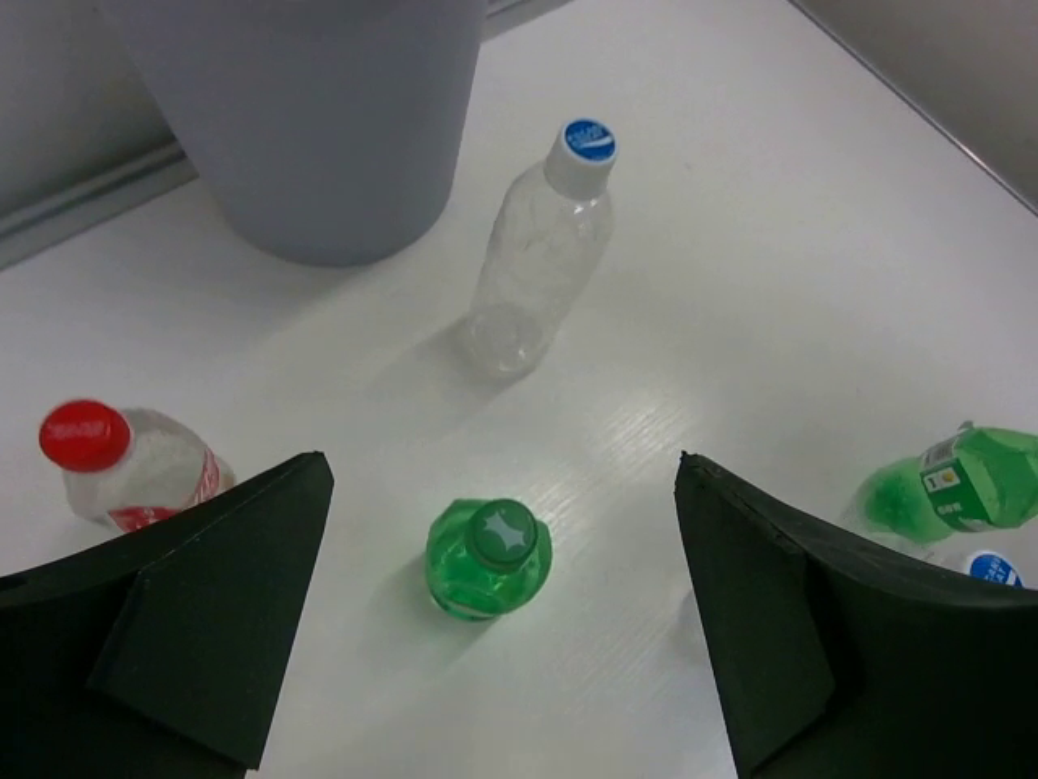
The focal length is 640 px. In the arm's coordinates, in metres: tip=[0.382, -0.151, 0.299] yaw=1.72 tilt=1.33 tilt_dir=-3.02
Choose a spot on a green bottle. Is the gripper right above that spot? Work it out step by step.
Green bottle: at (488, 550)
Going straight down, the gripper lands at: (469, 587)
Error right in the picture ≈ 0.006 m
Error up in the picture ≈ 0.009 m
Picture right, in the arm's axes = (cos(yaw), sin(yaw)) = (cos(1.72), sin(1.72)) = (-0.149, 0.989)
Picture up, in the arm's axes = (-sin(yaw), cos(yaw)) = (-0.989, -0.149)
Move = error right × picture right + error up × picture up = 0.006 × (-0.149, 0.989) + 0.009 × (-0.989, -0.149) = (-0.010, 0.005) m
New position = tip + move = (0.382, -0.151) + (-0.010, 0.005) = (0.372, -0.146) m
Distance to move = √((-0.010)² + 0.005²) = 0.011 m
Lined up (within 0.02 m)? 0.011 < 0.02, so yes
